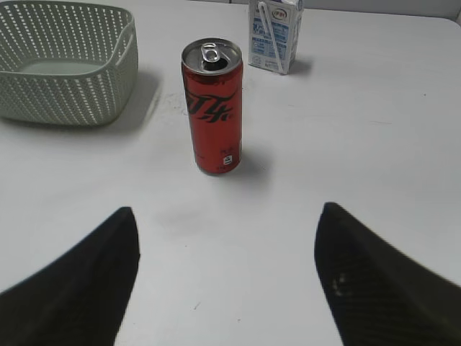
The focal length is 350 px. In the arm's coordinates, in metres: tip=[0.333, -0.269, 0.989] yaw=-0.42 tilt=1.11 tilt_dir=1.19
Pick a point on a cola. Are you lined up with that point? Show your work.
Cola: pixel (212, 106)
Spot straight below the gripper: below the picture
Offset right in the picture: about -0.020 m
Offset up in the picture: about 0.199 m
Picture right, in the arm's axes = (cos(yaw), sin(yaw)) = (cos(-0.42), sin(-0.42)) = (0.913, -0.408)
Picture up, in the arm's axes = (-sin(yaw), cos(yaw)) = (0.408, 0.913)
Move = offset right * picture right + offset up * picture up = -0.020 * (0.913, -0.408) + 0.199 * (0.408, 0.913) = (0.063, 0.190) m
Goal = tip + move = (0.333, -0.269) + (0.063, 0.190) = (0.396, -0.079) m
Distance to move = sqrt(0.063^2 + 0.190^2) = 0.200 m
Lined up (within 0.02 m)? 0.200 >= 0.02, so no
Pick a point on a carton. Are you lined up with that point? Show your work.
Carton: pixel (274, 34)
Spot straight below the gripper: below the picture
Offset right in the picture: about 0.060 m
Offset up in the picture: about 0.393 m
Picture right, in the arm's axes = (cos(yaw), sin(yaw)) = (cos(-0.42), sin(-0.42)) = (0.913, -0.408)
Picture up, in the arm's axes = (-sin(yaw), cos(yaw)) = (0.408, 0.913)
Move = offset right * picture right + offset up * picture up = 0.060 * (0.913, -0.408) + 0.393 * (0.408, 0.913) = (0.215, 0.334) m
Goal = tip + move = (0.333, -0.269) + (0.215, 0.334) = (0.548, 0.065) m
Distance to move = sqrt(0.215^2 + 0.334^2) = 0.397 m
Lined up (within 0.02 m)? 0.397 >= 0.02, so no
